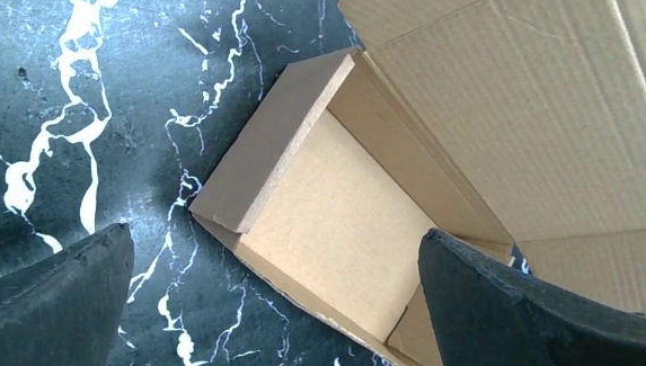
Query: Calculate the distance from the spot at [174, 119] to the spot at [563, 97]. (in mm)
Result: I get 170 mm.
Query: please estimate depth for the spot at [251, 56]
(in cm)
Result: Close to 23.9 cm.
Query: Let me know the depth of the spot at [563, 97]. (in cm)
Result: It's 21.5 cm away.
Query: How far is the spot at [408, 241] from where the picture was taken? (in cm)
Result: About 32.8 cm.
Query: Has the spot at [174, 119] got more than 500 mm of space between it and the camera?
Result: nope
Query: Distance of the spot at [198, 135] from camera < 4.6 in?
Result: nope
